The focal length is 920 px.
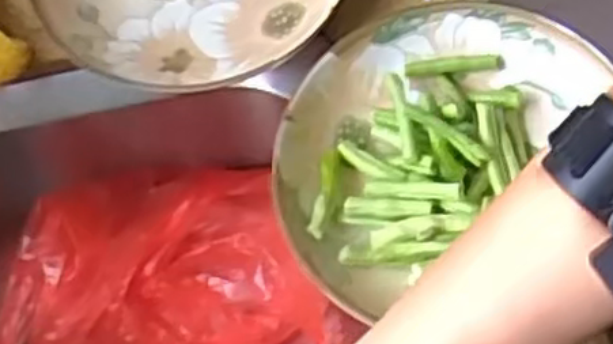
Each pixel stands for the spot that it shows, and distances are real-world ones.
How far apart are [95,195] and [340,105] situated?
8.17 inches

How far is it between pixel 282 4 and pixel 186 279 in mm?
200

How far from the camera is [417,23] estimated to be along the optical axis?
0.53 meters

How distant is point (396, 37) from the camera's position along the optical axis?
1.752ft

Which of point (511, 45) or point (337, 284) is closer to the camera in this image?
point (337, 284)

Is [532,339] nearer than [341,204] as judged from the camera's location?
Yes

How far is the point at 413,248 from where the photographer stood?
1.522 ft

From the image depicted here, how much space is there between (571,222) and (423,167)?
0.17 meters

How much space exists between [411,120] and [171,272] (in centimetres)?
23.1

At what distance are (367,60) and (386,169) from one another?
0.07 metres

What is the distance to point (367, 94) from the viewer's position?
0.54 metres

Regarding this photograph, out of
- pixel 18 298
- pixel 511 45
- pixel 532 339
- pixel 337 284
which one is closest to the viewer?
pixel 532 339

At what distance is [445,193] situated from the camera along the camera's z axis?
1.578 feet

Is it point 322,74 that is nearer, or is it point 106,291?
point 322,74

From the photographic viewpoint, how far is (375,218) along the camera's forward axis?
0.49 metres

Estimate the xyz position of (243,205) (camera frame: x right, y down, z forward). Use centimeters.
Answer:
(-4.3, 2.4, 66.1)

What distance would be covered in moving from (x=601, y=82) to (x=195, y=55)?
0.799 ft

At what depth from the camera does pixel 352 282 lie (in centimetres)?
48.1

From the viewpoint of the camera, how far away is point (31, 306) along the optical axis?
0.61 meters

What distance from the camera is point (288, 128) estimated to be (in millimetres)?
508

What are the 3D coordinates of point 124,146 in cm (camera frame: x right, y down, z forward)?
(-12.7, -1.9, 66.2)

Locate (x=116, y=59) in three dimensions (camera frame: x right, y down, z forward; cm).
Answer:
(-11.2, -6.7, 56.1)

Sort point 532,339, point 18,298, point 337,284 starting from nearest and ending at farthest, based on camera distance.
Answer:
point 532,339, point 337,284, point 18,298
